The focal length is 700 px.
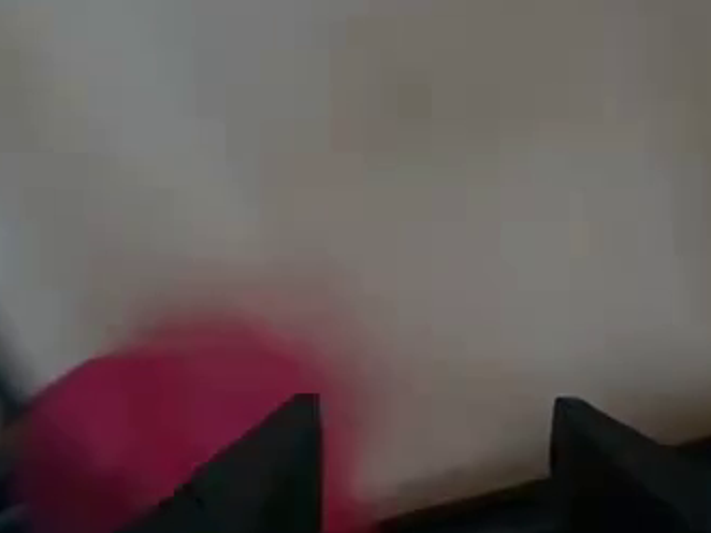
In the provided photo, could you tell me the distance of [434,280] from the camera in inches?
9.15

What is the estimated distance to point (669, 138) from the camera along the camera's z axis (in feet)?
0.678

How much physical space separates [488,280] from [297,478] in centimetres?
15.9

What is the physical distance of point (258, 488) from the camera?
7.2 cm

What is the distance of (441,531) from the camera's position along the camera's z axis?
0.262 m

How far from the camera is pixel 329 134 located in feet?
0.719

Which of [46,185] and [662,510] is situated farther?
[46,185]

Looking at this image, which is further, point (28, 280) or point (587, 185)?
point (28, 280)

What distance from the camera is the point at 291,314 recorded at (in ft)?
0.799

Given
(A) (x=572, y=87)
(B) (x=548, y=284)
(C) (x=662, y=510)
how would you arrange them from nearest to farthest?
1. (C) (x=662, y=510)
2. (A) (x=572, y=87)
3. (B) (x=548, y=284)

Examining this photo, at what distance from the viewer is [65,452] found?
0.815ft

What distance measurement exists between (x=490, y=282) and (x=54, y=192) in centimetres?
15.0

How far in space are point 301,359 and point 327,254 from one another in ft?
0.137

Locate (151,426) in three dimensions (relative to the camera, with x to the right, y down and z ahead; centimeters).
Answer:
(-7.3, 5.7, 24.8)

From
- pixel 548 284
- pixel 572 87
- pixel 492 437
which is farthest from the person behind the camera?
pixel 492 437

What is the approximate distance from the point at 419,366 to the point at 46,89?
0.153 m

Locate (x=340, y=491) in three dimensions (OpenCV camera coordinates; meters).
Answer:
(-0.006, 0.088, 0.268)

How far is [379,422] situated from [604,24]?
15.1 centimetres

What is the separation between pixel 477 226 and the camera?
0.734 ft

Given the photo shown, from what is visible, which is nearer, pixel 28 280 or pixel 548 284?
pixel 548 284

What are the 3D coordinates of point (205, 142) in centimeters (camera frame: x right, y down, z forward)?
(-4.8, -3.9, 22.5)

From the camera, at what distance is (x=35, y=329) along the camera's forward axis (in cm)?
26.0

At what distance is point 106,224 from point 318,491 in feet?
0.563
